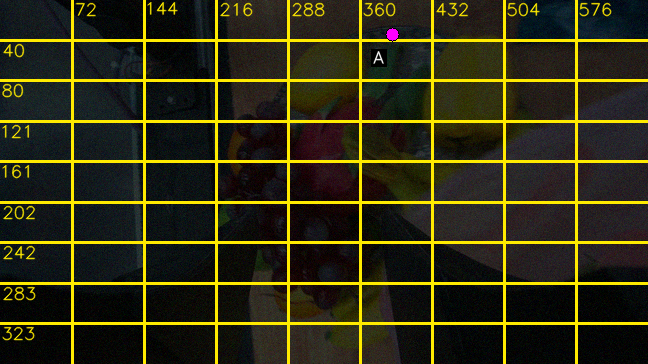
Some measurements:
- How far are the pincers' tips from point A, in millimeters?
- Around 258 millimeters.
